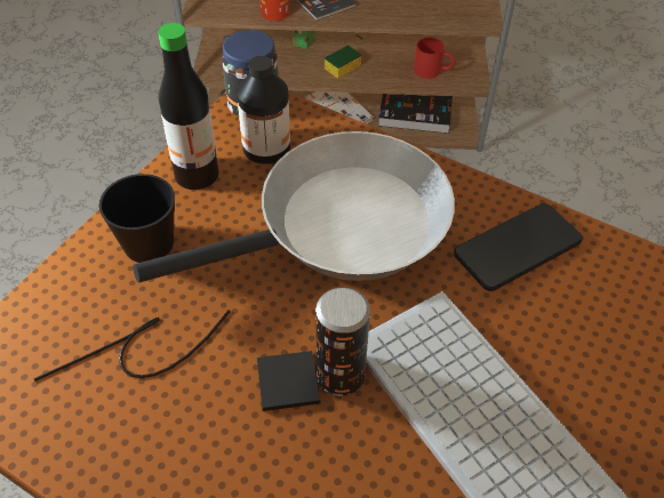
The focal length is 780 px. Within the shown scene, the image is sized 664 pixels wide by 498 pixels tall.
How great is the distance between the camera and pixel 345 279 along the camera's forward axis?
944 mm

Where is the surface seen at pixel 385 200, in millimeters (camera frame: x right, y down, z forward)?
(70, -64, 1026)

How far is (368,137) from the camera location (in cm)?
104.7

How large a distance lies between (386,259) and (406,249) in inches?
1.17

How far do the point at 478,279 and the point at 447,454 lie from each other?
0.765 ft

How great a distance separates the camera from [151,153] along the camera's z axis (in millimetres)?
2289

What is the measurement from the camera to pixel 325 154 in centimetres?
104.9

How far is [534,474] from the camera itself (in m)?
0.78

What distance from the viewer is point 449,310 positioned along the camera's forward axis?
906mm

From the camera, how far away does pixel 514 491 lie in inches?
30.31

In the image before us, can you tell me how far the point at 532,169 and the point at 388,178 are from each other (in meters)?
1.32

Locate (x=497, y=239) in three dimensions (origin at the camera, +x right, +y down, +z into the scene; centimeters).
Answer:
(20.7, -1.2, 98.1)

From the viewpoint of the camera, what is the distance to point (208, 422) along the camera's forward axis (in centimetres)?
83.0

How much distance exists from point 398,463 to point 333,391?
0.331 feet

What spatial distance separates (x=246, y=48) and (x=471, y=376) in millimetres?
532

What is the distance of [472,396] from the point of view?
2.735ft

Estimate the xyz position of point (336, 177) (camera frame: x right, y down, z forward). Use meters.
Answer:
(0.006, -0.096, 1.051)
